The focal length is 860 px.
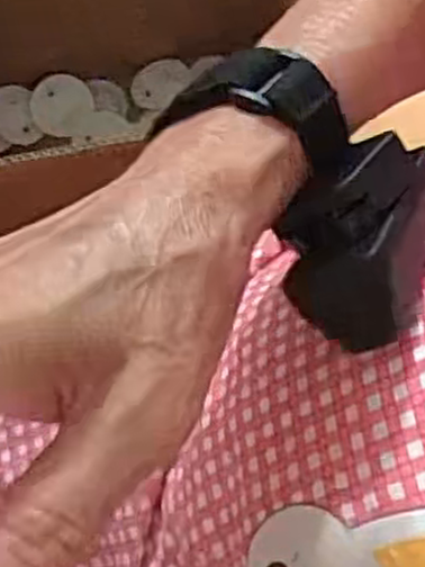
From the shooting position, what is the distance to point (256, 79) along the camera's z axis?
0.236 m

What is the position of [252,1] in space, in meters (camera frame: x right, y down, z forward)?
(0.044, -0.309, 0.912)

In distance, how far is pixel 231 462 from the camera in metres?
0.294

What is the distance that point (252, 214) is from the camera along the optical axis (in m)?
0.219

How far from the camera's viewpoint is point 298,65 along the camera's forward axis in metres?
0.235

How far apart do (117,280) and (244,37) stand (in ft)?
2.661

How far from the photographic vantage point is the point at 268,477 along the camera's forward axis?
0.273m

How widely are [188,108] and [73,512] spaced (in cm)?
11.8

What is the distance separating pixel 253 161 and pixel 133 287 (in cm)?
5.3

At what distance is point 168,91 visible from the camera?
929mm

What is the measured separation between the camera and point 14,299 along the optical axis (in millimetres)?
180

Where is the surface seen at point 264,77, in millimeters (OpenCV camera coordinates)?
(15, -58, 236)

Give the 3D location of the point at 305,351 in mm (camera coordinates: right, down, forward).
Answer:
(29, 20, 277)

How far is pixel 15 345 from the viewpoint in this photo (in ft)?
0.574

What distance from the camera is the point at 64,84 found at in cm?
90.4
